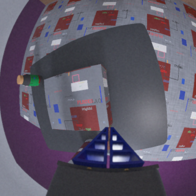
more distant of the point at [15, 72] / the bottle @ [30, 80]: The point at [15, 72]
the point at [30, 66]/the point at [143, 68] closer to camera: The point at [143, 68]
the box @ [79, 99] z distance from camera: 216 millimetres
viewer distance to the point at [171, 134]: 205 millimetres
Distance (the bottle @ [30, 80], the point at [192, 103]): 534 millimetres
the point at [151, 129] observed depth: 224 millimetres
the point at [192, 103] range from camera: 177 millimetres
